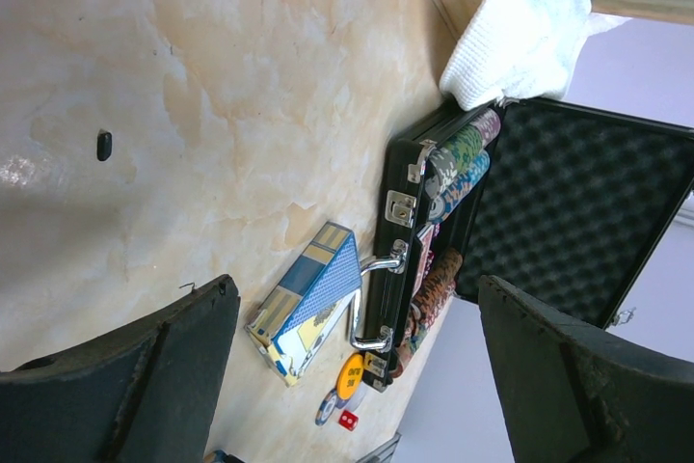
**Question:** Estimate depth: the red die located at column 349, row 419.
[A] 1035 mm
[B] 2219 mm
[C] 483 mm
**Answer:** C

**Question:** Is the gripper going to be short of the yellow button located at column 349, row 380 even after moving 100 mm in the direction it points?
[A] No
[B] Yes
**Answer:** A

**Question:** Please report the distance between the fingertips and the case located at column 559, row 222.
[A] 913 mm
[B] 1905 mm
[C] 3974 mm
[D] 438 mm
**Answer:** D

**Question:** Sideways distance, fingertips to the red die located at column 349, row 419, in mm? No need to be exact.
**Answer:** left 10 mm

